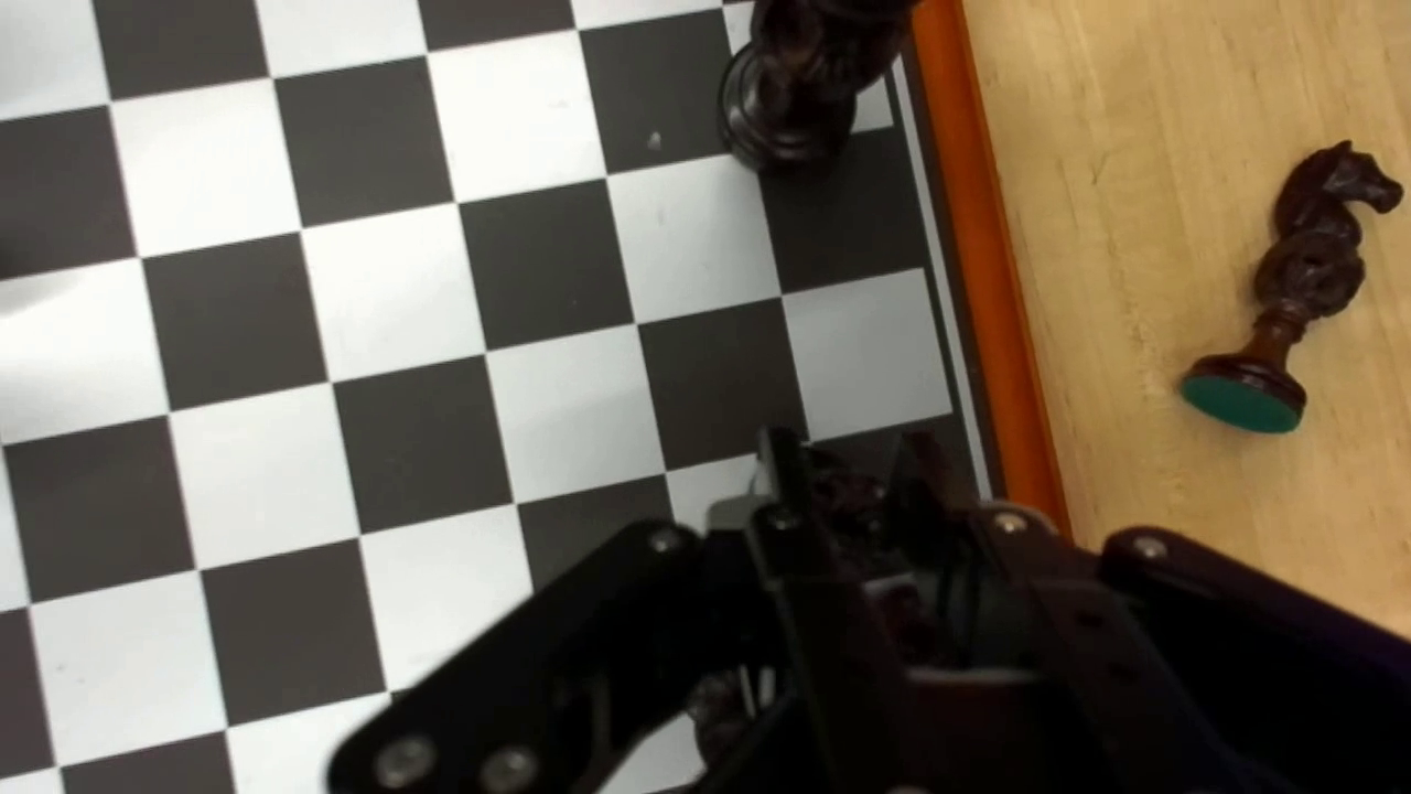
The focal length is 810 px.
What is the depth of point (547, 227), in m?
0.21
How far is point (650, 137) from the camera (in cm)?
21.6
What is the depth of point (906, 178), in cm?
22.1
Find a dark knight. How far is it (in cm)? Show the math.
Location: (1313, 265)
Edges: (1227, 424), (1370, 154)
Size in the image = sqrt((1370 - 1227)**2 + (424 - 154)**2) = 306 px
Physical size ~ 9.1 cm
Distance from the camera = focal length * physical size / size in the image = 810 * 9.1 / 306 = 24.1 cm
